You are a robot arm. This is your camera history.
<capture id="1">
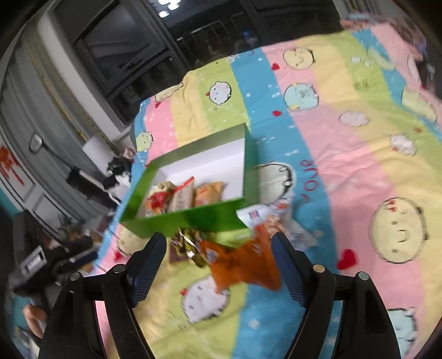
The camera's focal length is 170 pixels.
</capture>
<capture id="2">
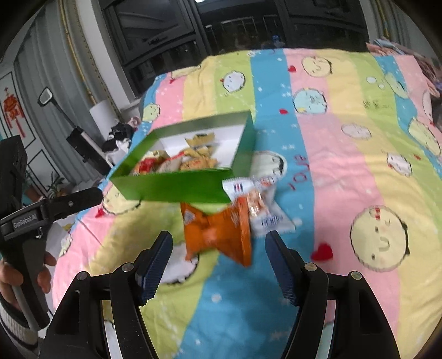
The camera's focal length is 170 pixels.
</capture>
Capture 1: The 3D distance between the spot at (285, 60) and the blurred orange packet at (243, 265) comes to 54.6 cm.
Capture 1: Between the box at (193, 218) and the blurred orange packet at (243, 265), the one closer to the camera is the blurred orange packet.
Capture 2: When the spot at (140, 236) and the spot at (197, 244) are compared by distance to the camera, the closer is the spot at (197, 244).
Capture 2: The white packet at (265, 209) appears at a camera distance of 18.4 cm.
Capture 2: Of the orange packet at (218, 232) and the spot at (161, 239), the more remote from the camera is the orange packet at (218, 232).
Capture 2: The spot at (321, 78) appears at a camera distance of 36.8 cm.
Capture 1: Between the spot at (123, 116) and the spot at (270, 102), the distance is 122.2 cm.
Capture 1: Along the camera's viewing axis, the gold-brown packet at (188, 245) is 22.4 cm out.
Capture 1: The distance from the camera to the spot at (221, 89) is 46.2 cm.
